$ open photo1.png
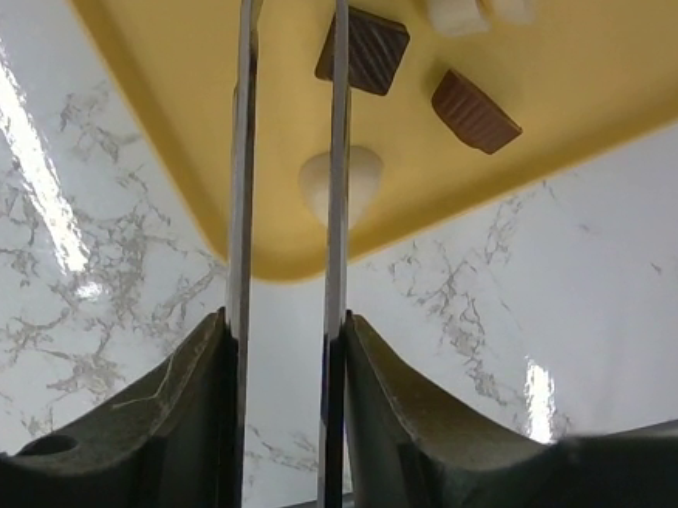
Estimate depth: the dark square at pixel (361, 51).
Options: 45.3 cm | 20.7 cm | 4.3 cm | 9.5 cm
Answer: 20.7 cm
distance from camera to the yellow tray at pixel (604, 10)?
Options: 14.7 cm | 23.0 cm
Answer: 23.0 cm
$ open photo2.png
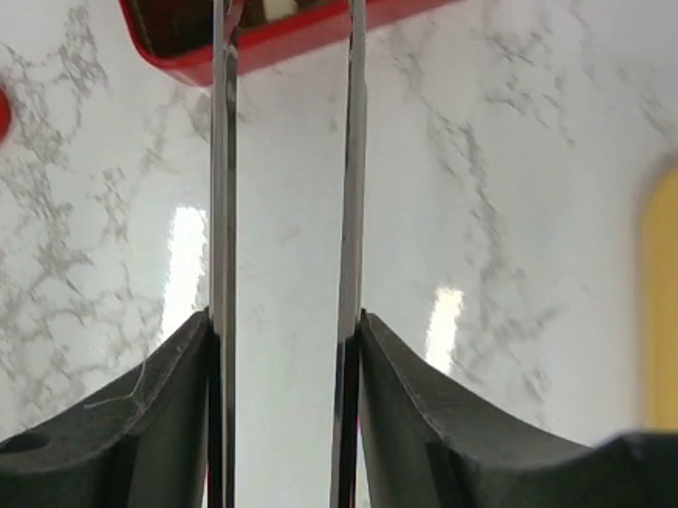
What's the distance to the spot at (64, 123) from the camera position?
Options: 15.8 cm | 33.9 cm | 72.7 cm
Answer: 33.9 cm
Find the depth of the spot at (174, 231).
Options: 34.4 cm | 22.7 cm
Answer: 34.4 cm
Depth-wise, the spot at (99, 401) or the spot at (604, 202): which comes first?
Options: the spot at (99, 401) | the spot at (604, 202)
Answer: the spot at (99, 401)
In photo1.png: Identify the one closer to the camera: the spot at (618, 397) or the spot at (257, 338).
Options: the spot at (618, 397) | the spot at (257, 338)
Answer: the spot at (257, 338)
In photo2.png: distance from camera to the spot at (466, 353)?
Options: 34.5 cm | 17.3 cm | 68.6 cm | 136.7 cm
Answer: 34.5 cm
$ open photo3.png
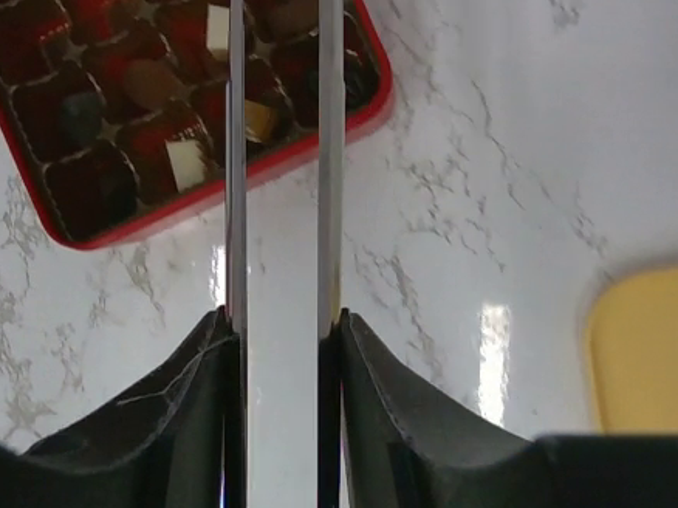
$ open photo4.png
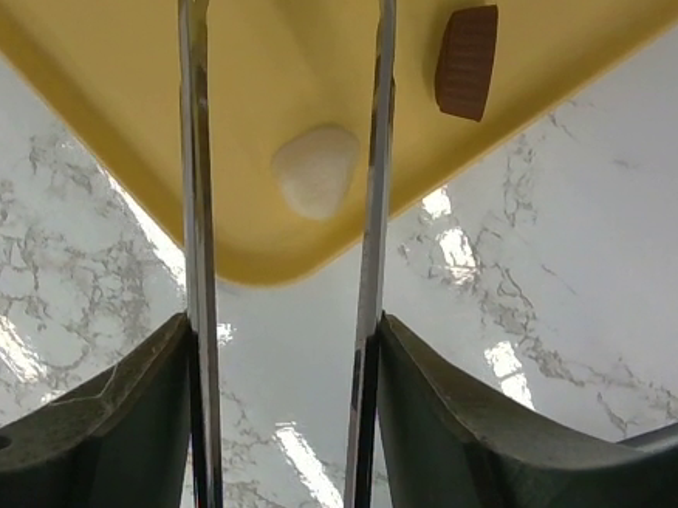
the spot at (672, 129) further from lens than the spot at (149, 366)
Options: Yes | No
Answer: Yes
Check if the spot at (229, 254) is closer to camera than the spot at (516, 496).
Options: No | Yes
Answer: No
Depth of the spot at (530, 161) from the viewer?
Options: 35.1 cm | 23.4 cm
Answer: 23.4 cm
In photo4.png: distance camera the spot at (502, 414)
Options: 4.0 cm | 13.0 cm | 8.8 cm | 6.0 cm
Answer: 8.8 cm
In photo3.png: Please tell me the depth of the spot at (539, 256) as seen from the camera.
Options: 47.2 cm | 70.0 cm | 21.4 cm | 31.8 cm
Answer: 31.8 cm
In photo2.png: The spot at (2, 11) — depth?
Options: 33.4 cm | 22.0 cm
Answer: 33.4 cm
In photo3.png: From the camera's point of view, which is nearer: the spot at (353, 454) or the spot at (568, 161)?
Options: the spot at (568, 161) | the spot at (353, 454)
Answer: the spot at (353, 454)
